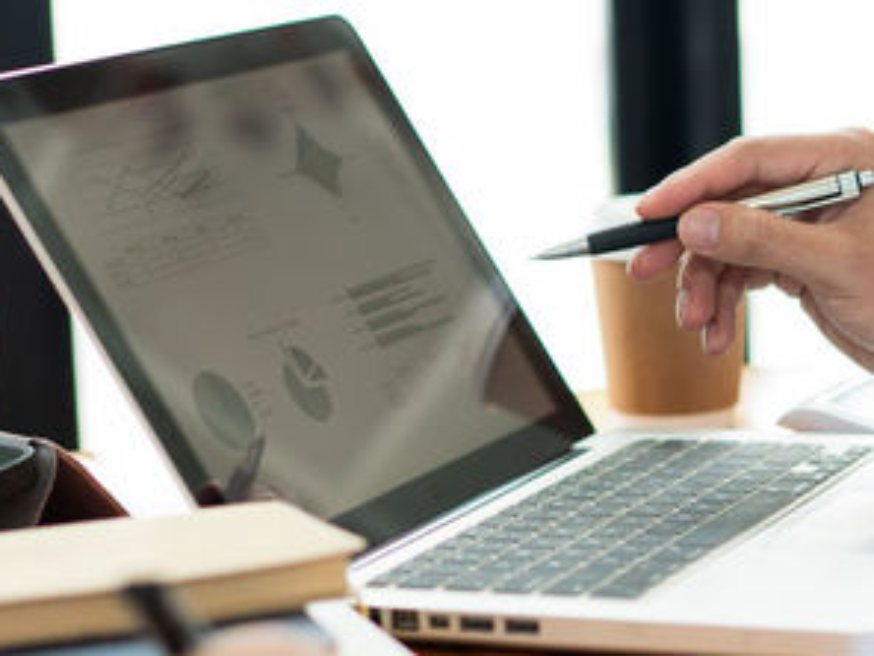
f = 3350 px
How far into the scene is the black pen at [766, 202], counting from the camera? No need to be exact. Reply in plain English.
From where the picture was taken, the black pen at [766, 202] is about 53 in away.

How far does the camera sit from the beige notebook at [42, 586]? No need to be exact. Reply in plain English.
From the lens, the beige notebook at [42, 586] is about 38 in away.

